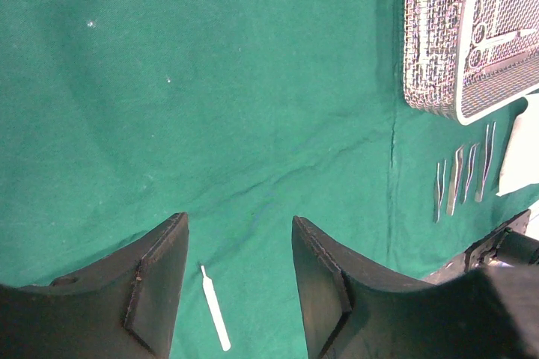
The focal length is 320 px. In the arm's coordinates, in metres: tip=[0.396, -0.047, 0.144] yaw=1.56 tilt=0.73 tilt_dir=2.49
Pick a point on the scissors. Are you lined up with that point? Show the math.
Scissors: at (483, 43)
Where the gripper would land if lowered straight down: (165, 161)
Error right in the picture ≈ 0.401 m
Error up in the picture ≈ 0.107 m
Picture right, in the arm's axes = (cos(yaw), sin(yaw)) = (cos(1.56), sin(1.56)) = (0.011, 1.000)
Picture up, in the arm's axes = (-sin(yaw), cos(yaw)) = (-1.000, 0.011)
Move = error right × picture right + error up × picture up = 0.401 × (0.011, 1.000) + 0.107 × (-1.000, 0.011) = (-0.103, 0.402) m
Target = tip + move = (0.396, -0.047) + (-0.103, 0.402) = (0.293, 0.355) m
Distance to move = √((-0.103)² + 0.402²) = 0.415 m
Lined up (within 0.02 m)? 0.415 ≥ 0.02, so no
